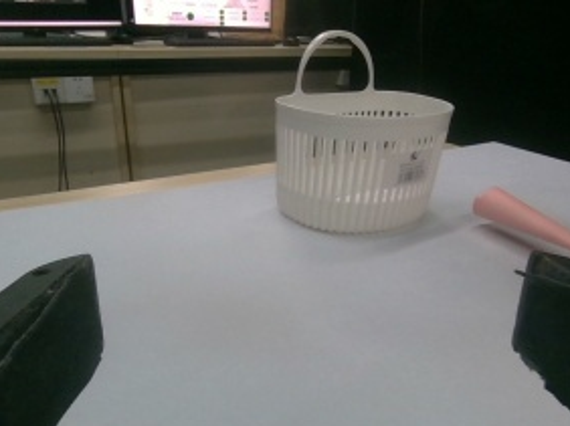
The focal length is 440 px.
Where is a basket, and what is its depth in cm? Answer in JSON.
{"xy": [360, 156], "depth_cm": 33.7}
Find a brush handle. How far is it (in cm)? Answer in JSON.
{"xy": [532, 221], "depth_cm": 34.8}
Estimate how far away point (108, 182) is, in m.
1.49
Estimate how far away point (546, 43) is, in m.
0.98
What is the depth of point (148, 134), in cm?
149.7
